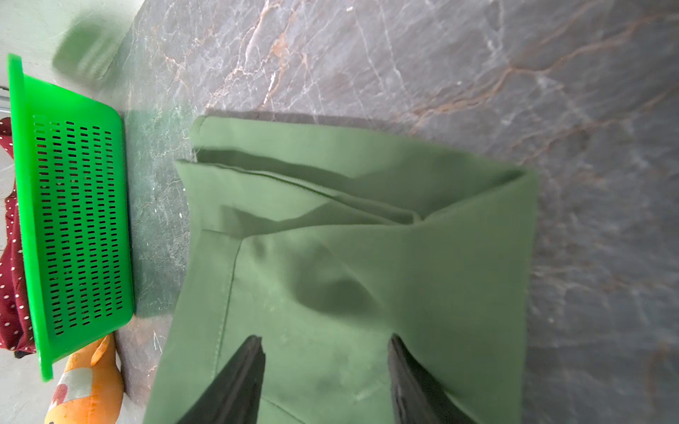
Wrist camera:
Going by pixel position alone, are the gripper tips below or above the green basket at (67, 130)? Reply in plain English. The gripper tips appear below the green basket at (67, 130) in the shot.
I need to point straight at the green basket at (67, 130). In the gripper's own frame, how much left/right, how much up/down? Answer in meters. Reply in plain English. To line the gripper up with the green basket at (67, 130) in its own frame, it should move 0.307 metres left and 0.044 metres up.
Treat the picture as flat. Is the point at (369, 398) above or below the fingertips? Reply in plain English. The point at (369, 398) appears below the fingertips in the picture.
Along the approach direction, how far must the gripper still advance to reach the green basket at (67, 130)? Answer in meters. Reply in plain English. The green basket at (67, 130) is 0.224 metres ahead.
